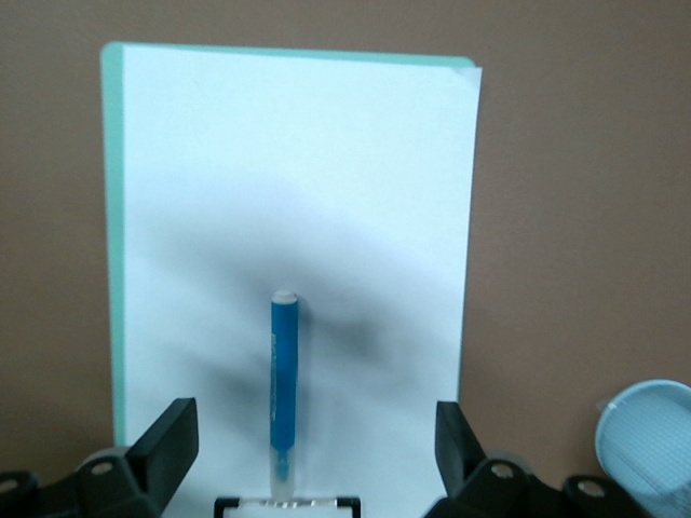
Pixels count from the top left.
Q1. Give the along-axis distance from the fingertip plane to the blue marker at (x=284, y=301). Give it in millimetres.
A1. 92

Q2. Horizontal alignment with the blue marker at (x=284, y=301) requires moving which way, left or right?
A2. left

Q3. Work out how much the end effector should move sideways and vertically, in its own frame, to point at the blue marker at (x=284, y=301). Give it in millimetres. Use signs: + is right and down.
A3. (-27, -25)

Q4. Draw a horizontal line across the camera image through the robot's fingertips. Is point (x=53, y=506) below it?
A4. yes

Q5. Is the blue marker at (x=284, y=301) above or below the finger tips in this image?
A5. above

